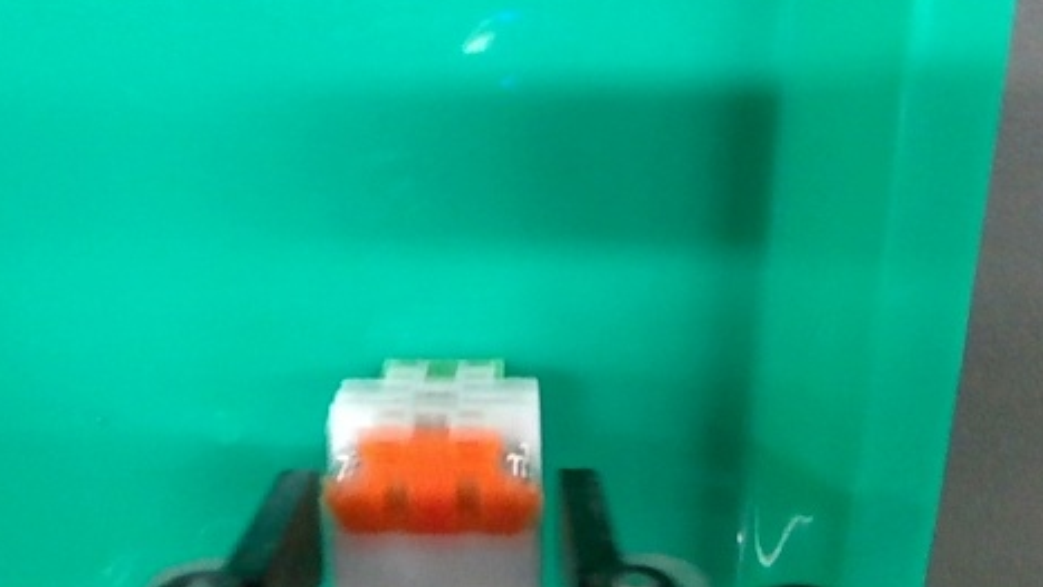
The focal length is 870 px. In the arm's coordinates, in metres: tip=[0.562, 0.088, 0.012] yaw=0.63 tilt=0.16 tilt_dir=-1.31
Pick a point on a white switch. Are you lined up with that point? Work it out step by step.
White switch: pixel (436, 501)
Spot straight below the gripper: (439, 555)
Offset right in the picture ≈ 0.003 m
Offset up in the picture ≈ 0.020 m
Picture right, in the arm's axes = (cos(yaw), sin(yaw)) = (cos(0.63), sin(0.63)) = (0.808, 0.589)
Picture up, in the arm's axes = (-sin(yaw), cos(yaw)) = (-0.589, 0.808)
Move = offset right × picture right + offset up × picture up = 0.003 × (0.808, 0.589) + 0.020 × (-0.589, 0.808) = (-0.009, 0.018) m
New position = tip + move = (0.562, 0.088) + (-0.009, 0.018) = (0.553, 0.106) m
Distance to move = √((-0.009)² + 0.018²) = 0.02012 m
Lined up (within 0.02 m)? 0.02012 ≥ 0.02, so no
